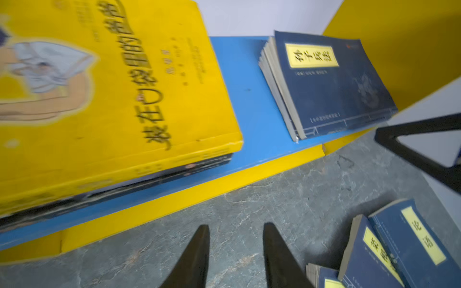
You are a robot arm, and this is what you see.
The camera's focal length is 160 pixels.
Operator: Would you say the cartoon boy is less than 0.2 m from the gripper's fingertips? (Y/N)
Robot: Y
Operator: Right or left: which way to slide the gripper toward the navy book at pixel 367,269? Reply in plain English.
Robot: I'd say right.
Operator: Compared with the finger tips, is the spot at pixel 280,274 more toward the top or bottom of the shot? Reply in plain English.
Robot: The spot at pixel 280,274 is nearer the bottom of the shot than the finger tips.
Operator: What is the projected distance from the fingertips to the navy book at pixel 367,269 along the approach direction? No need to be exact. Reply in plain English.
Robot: 0.09 m more.
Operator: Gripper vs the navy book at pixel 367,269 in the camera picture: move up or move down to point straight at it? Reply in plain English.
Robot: Head down to aim at the navy book at pixel 367,269.
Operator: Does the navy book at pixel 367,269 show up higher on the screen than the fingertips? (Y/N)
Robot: N.
